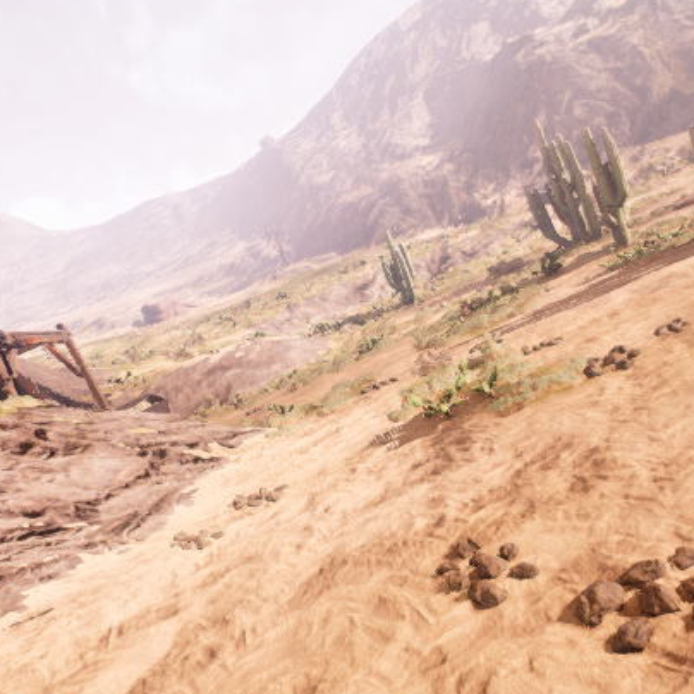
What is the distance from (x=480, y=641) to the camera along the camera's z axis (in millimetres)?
2792

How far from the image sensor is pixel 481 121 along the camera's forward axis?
6702 centimetres

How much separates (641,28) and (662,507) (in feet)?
217

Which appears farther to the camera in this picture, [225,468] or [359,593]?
[225,468]

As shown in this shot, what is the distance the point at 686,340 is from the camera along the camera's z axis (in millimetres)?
6185

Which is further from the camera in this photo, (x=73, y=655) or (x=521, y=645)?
(x=73, y=655)

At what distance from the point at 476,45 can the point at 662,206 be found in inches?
2767

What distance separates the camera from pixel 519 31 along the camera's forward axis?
7906cm

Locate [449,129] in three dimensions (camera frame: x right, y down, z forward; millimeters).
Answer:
(13355, -28232, 75421)

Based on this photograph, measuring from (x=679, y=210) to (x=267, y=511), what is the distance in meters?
19.1

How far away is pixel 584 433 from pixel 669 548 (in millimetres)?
1958

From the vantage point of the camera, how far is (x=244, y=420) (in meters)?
15.7

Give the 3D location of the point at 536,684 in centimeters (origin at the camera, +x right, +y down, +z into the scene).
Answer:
(85, 151, 236)

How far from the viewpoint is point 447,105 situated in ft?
264

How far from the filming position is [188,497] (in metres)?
7.78

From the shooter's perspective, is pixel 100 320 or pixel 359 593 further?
pixel 100 320

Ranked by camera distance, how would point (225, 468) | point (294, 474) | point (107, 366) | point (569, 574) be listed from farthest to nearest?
point (107, 366) > point (225, 468) > point (294, 474) > point (569, 574)

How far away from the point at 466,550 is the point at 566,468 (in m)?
1.23

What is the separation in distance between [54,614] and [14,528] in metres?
1.99

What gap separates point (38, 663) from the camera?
4.07 m

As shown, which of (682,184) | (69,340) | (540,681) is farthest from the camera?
(682,184)

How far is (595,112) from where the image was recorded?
5277 cm

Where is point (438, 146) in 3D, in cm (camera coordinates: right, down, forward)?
(1174, -2542, 7357)
